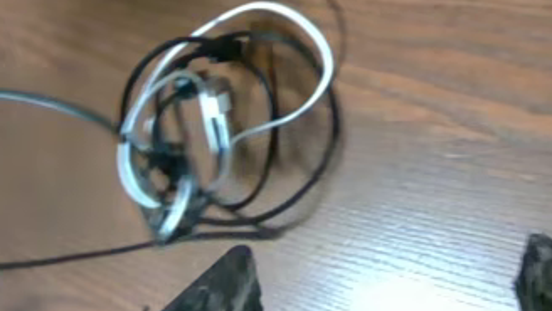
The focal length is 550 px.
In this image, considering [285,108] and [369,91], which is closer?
[369,91]

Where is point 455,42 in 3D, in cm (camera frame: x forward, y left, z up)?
(31.8, -11.0, 6.9)

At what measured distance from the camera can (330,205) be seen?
14.46 inches

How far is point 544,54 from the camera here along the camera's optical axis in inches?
11.46

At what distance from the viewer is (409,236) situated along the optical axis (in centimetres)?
34.0

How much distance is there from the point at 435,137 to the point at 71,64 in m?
0.318

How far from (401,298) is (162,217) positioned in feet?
0.527

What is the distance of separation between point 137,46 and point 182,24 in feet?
0.154

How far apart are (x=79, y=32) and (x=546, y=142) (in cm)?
38.0

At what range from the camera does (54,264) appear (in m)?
0.503

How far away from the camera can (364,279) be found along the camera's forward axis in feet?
1.171

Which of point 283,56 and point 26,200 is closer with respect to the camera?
point 283,56

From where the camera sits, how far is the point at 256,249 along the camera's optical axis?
399 mm

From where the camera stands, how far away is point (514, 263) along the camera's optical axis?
307 mm

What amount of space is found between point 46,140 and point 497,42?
0.383m

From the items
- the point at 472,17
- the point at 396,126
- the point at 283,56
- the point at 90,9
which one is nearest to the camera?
the point at 472,17

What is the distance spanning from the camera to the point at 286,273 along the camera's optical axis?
387 millimetres

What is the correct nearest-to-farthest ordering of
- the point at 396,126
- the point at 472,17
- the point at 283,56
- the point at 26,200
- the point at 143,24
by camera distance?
the point at 472,17
the point at 396,126
the point at 283,56
the point at 143,24
the point at 26,200

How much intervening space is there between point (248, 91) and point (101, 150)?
0.146 metres

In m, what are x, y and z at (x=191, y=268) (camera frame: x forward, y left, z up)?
(0.429, 0.059, -0.081)

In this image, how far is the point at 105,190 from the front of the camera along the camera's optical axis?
471mm

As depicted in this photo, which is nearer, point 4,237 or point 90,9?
point 90,9

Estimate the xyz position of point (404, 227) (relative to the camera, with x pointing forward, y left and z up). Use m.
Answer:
(0.341, -0.082, -0.045)
